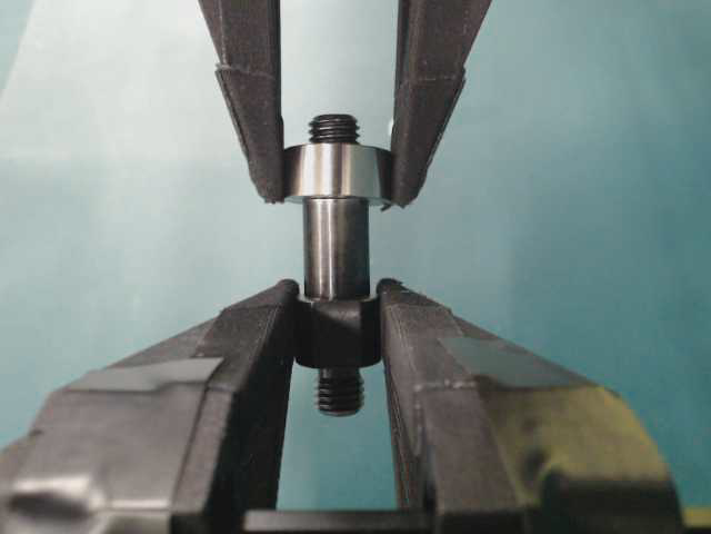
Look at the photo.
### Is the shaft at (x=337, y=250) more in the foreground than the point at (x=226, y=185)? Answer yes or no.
Yes.

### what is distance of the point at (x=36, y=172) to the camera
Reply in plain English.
The point at (x=36, y=172) has a depth from the camera of 30.0 cm.

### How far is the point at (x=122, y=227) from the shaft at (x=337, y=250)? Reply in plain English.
Taking depth into account, the point at (x=122, y=227) and the shaft at (x=337, y=250) are 15.5 cm apart.

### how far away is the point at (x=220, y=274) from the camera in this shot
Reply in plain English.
Along the camera's viewing axis, the point at (x=220, y=274) is 26.9 cm out.

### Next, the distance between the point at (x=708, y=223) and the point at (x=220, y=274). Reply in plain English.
The direct distance between the point at (x=708, y=223) and the point at (x=220, y=274) works out to 18.2 cm.

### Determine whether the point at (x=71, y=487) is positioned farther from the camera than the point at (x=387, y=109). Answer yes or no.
No.

